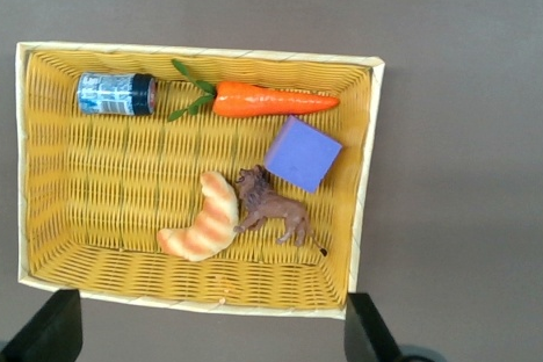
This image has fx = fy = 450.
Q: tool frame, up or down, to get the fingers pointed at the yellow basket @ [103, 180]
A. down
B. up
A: A
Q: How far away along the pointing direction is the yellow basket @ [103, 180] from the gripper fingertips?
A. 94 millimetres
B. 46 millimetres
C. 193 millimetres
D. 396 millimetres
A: D
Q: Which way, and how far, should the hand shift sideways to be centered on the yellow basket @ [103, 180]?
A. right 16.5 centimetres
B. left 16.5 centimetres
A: B
